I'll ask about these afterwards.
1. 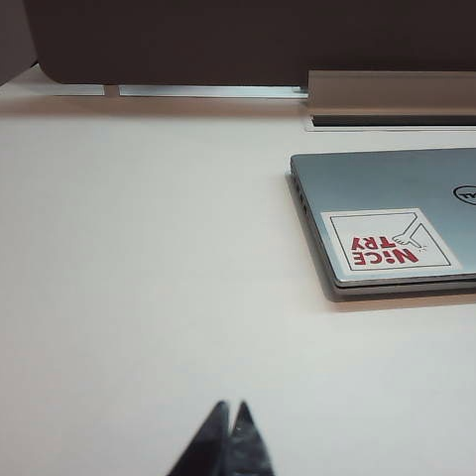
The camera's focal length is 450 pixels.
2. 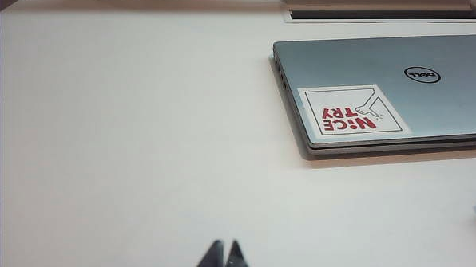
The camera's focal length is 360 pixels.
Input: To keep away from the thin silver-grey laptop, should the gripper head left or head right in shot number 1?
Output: Left.
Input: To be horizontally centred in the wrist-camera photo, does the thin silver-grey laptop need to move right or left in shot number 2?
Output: Left.
